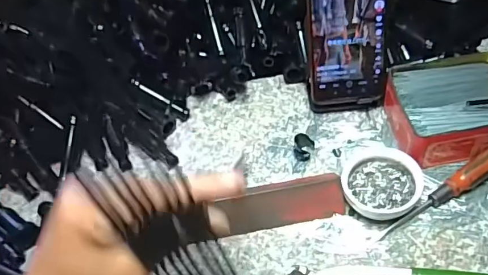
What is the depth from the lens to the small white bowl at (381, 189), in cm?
42.6
